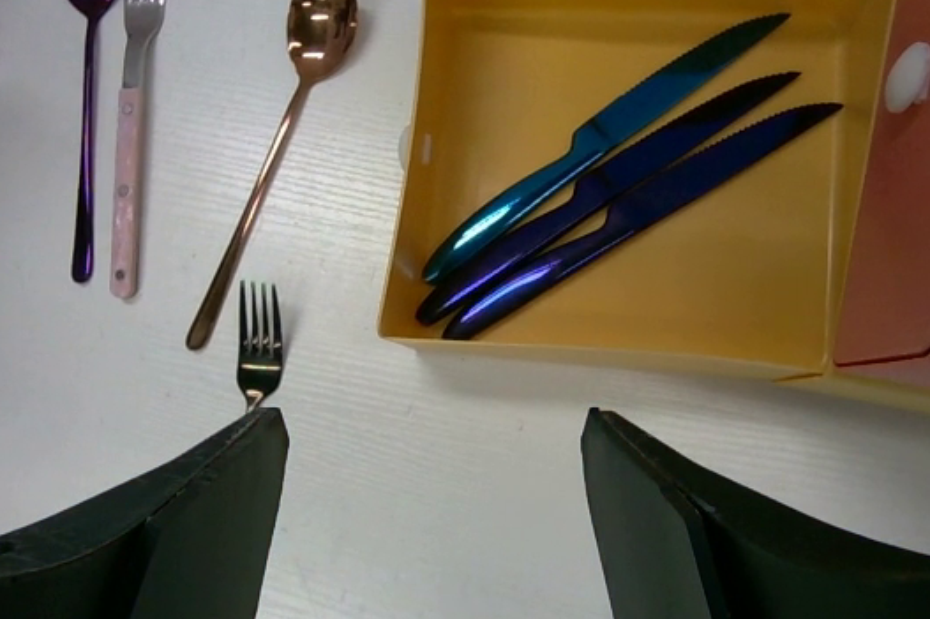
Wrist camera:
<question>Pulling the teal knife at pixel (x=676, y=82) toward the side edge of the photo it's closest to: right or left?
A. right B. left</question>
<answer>A</answer>
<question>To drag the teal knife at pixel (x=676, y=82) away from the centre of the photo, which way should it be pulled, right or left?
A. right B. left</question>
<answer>A</answer>
